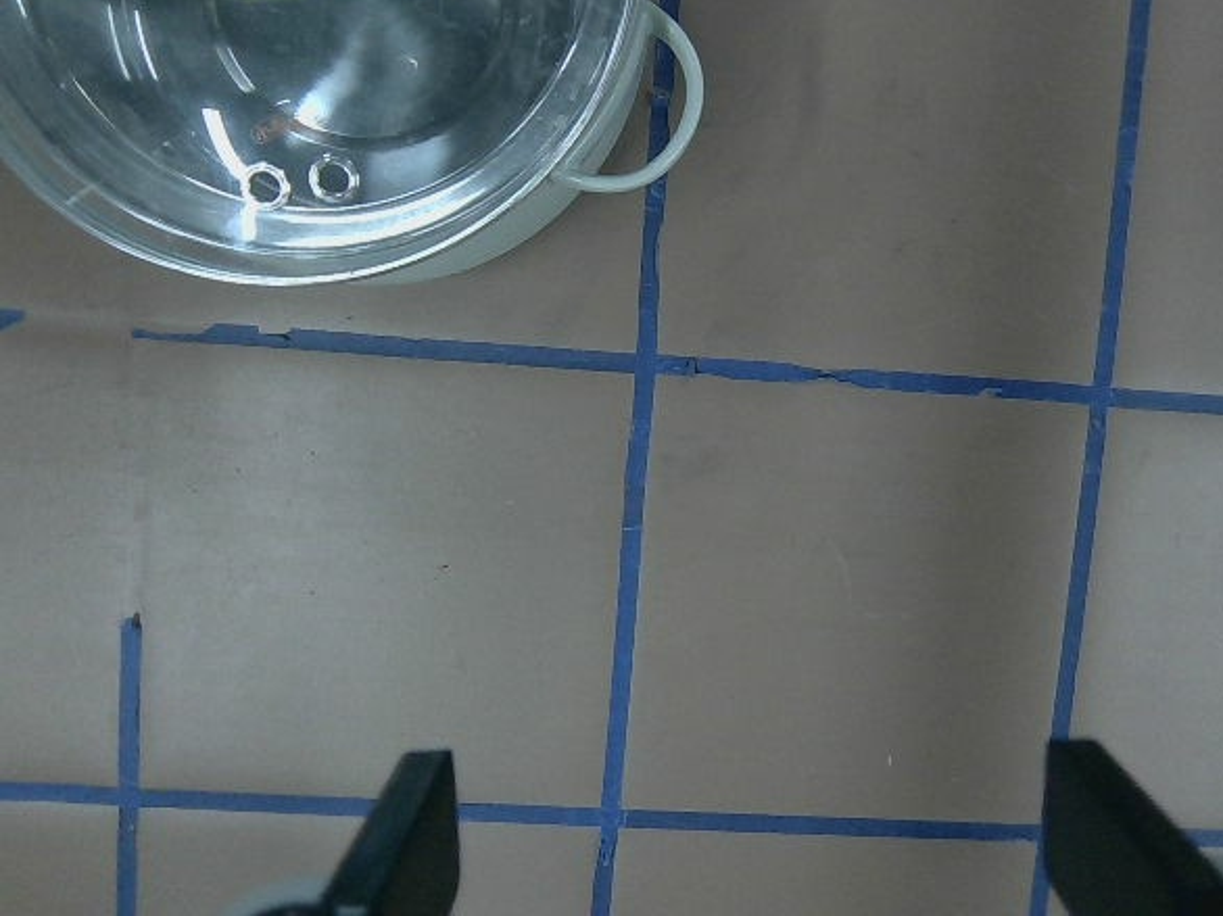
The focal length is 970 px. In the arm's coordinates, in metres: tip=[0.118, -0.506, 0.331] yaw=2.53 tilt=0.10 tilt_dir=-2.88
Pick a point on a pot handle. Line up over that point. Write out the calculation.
Pot handle: pixel (664, 28)
Spot straight below the gripper: (655, 509)
Offset right in the picture ≈ 0.003 m
Offset up in the picture ≈ 0.196 m
Picture right, in the arm's axes = (cos(yaw), sin(yaw)) = (cos(2.53), sin(2.53)) = (-0.819, 0.574)
Picture up, in the arm's axes = (-sin(yaw), cos(yaw)) = (-0.574, -0.819)
Move = offset right × picture right + offset up × picture up = 0.003 × (-0.819, 0.574) + 0.196 × (-0.574, -0.819) = (-0.115, -0.159) m
New position = tip + move = (0.118, -0.506) + (-0.115, -0.159) = (0.003, -0.665) m
Length of the move = √((-0.115)² + (-0.159)²) = 0.196 m
Lined up to begin with (within 0.02 m)? 0.196 ≥ 0.02, so no
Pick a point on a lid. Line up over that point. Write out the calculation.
Lid: pixel (253, 97)
Spot straight below the gripper: (655, 509)
Offset right in the picture ≈ -0.173 m
Offset up in the picture ≈ 0.193 m
Picture right, in the arm's axes = (cos(yaw), sin(yaw)) = (cos(2.53), sin(2.53)) = (-0.819, 0.574)
Picture up, in the arm's axes = (-sin(yaw), cos(yaw)) = (-0.574, -0.819)
Move = offset right × picture right + offset up × picture up = -0.173 × (-0.819, 0.574) + 0.193 × (-0.574, -0.819) = (0.031, -0.257) m
New position = tip + move = (0.118, -0.506) + (0.031, -0.257) = (0.149, -0.763) m
Length of the move = √(0.031² + (-0.257)²) = 0.259 m
Lined up to begin with (within 0.02 m)? 0.259 ≥ 0.02, so no
